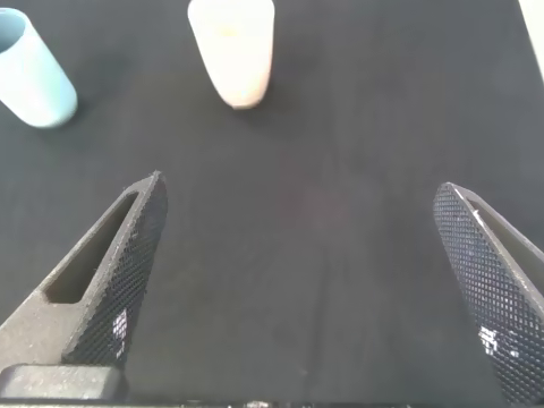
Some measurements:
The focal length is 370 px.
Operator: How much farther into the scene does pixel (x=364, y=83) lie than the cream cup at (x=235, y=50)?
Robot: 95mm
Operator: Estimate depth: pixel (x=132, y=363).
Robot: 301mm
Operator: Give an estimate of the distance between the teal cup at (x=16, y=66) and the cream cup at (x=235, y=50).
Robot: 203mm
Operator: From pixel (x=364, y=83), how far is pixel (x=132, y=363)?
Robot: 374mm
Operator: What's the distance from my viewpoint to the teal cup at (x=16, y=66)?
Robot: 339mm
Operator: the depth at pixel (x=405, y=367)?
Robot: 289mm
